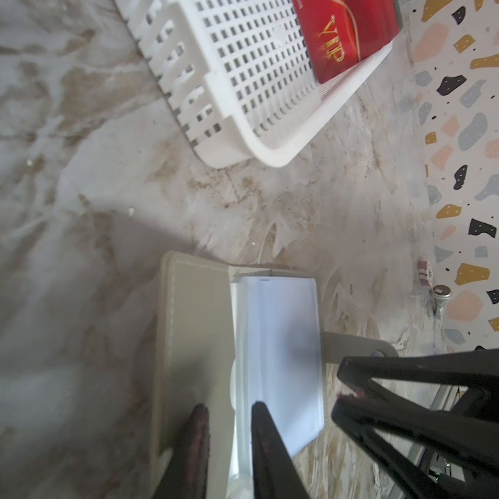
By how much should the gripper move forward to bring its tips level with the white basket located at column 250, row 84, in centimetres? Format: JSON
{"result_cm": 12.9}
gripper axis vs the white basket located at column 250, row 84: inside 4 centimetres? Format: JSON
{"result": false}
